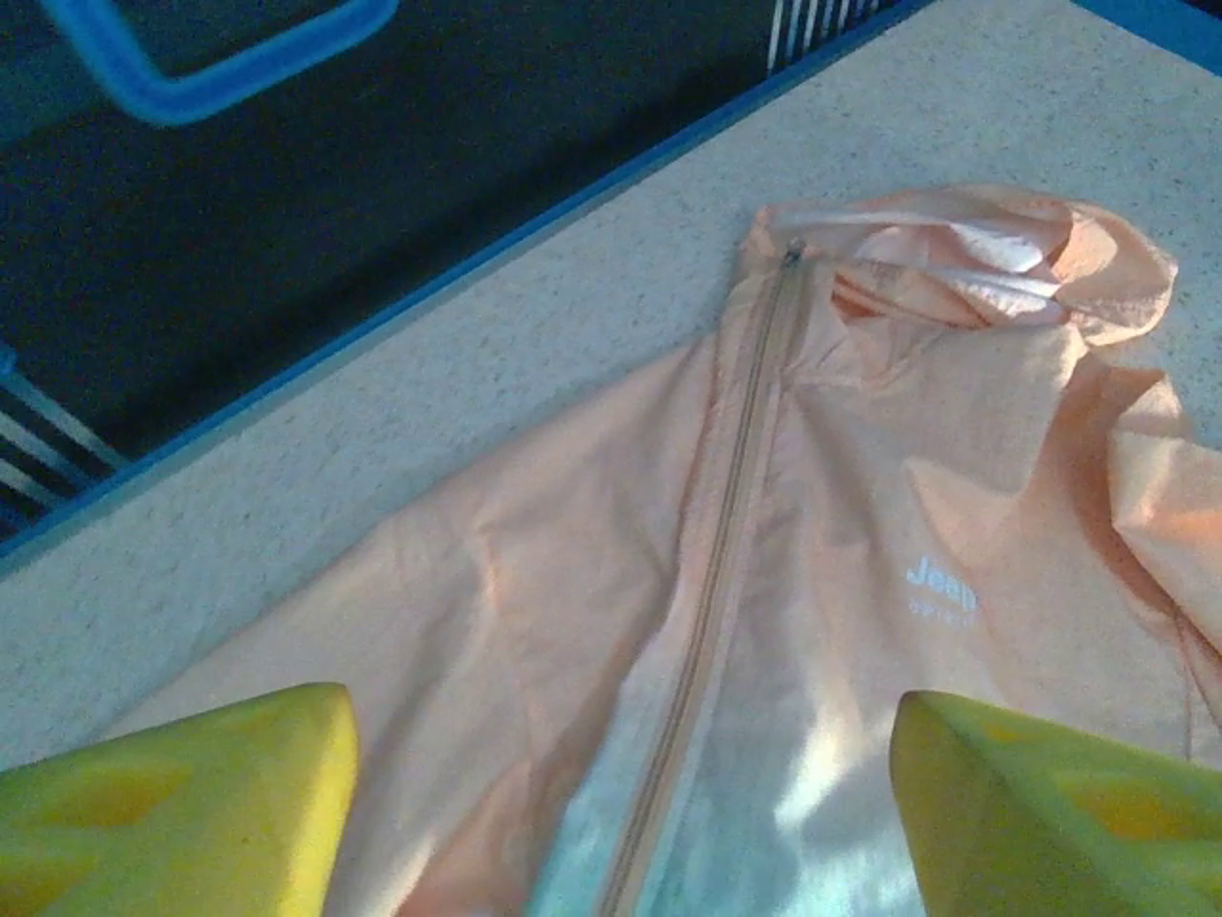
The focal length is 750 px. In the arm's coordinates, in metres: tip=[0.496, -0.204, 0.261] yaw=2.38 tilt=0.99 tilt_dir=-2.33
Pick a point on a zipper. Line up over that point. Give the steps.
Zipper: at (652, 803)
Spot straight below the gripper: (631, 828)
Offset right in the picture ≈ 0.008 m
Offset up in the picture ≈ 0.009 m
Picture right, in the arm's axes = (cos(yaw), sin(yaw)) = (cos(2.38), sin(2.38)) = (-0.724, 0.690)
Picture up, in the arm's axes = (-sin(yaw), cos(yaw)) = (-0.690, -0.724)
Move = offset right · picture right + offset up · picture up = 0.008 · (-0.724, 0.690) + 0.009 · (-0.690, -0.724) = (-0.012, -0.001) m
New position = tip + move = (0.496, -0.204) + (-0.012, -0.001) = (0.484, -0.205) m
Length of the move = √((-0.012)² + (-0.001)²) = 0.012 m
Lined up before the move (within 0.02 m)? 0.012 < 0.02, so yes
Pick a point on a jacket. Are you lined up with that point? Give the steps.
Jacket: at (625, 654)
Spot straight below the gripper: (631, 828)
Offset right in the picture ≈ -0.002 m
Offset up in the picture ≈ 0.069 m
Picture right, in the arm's axes = (cos(yaw), sin(yaw)) = (cos(2.38), sin(2.38)) = (-0.724, 0.690)
Picture up, in the arm's axes = (-sin(yaw), cos(yaw)) = (-0.690, -0.724)
Move = offset right · picture right + offset up · picture up = -0.002 · (-0.724, 0.690) + 0.069 · (-0.690, -0.724) = (-0.046, -0.051) m
New position = tip + move = (0.496, -0.204) + (-0.046, -0.051) = (0.450, -0.255) m
Length of the move = √((-0.046)² + (-0.051)²) = 0.069 m
Lined up (within 0.02 m)? 0.069 ≥ 0.02, so no
